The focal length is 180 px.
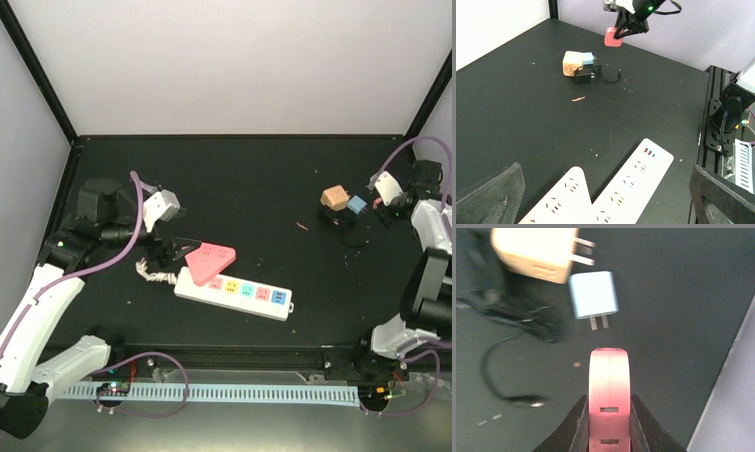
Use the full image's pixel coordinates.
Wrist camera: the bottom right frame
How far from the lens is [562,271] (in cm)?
15.7

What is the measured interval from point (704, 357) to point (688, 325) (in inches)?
1.96

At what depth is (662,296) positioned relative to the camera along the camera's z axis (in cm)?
23.4

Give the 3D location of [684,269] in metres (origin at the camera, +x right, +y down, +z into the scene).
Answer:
(0.110, -0.097, 0.246)

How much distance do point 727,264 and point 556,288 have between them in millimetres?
253

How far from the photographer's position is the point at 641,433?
62 millimetres

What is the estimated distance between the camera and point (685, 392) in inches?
9.44

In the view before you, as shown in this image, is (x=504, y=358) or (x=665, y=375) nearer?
(x=504, y=358)

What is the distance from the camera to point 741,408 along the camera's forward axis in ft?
0.789

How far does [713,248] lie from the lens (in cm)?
26.2

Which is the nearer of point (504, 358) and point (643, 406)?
point (643, 406)

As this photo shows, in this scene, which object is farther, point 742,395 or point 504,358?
point 742,395

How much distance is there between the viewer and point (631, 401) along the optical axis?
85 millimetres

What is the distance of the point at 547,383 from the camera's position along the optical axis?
7.48 inches

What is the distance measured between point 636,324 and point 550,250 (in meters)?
0.125

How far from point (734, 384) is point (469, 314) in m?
0.342

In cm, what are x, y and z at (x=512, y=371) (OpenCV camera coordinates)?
(-9.0, 3.1, 18.1)
